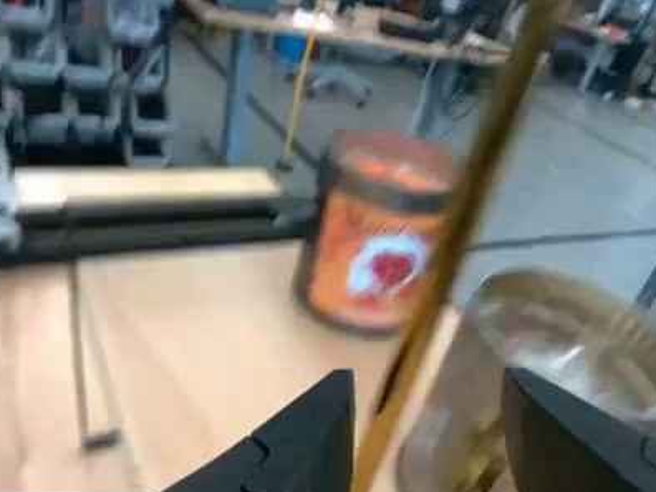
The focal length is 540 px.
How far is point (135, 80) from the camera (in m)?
1.93
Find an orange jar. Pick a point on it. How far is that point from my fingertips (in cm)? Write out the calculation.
Where the fingertips would meet: pixel (427, 389), depth ≈ 10.9 cm
Orange jar: pixel (385, 171), depth ≈ 24.6 cm
Ahead = object depth − fingertip depth = 24.6 − 10.9 = 13.7 cm
Right of the fingertips ≈ -0.6 cm
Down from the fingertips ≈ -7.6 cm
Straight-line distance = √(ahead² + right² + down²) = √(13.7² + (-0.6)² + (-7.6)²) = 15.7 cm
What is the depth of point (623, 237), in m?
3.13
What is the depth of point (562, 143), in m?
4.29
